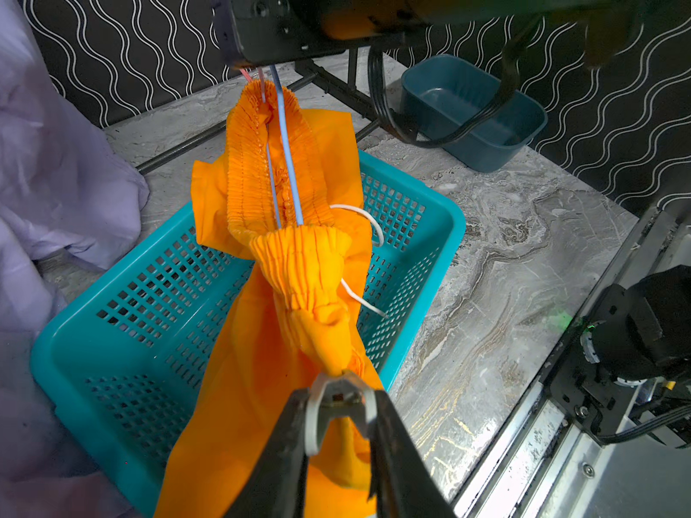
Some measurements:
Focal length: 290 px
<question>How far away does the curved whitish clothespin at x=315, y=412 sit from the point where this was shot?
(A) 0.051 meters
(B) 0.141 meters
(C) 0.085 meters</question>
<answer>C</answer>
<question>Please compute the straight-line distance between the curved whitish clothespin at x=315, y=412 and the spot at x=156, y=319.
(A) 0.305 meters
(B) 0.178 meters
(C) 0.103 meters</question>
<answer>A</answer>
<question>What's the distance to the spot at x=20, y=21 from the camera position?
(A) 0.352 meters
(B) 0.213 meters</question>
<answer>B</answer>
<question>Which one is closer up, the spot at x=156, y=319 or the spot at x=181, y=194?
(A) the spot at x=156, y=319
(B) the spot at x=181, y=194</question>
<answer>A</answer>
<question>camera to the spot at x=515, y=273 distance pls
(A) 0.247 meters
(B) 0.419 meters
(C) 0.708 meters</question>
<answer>B</answer>
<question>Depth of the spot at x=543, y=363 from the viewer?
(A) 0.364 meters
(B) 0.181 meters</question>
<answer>A</answer>
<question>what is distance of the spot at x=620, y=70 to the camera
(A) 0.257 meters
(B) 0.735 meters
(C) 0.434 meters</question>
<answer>C</answer>
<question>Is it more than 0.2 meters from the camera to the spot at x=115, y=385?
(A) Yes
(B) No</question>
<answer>A</answer>
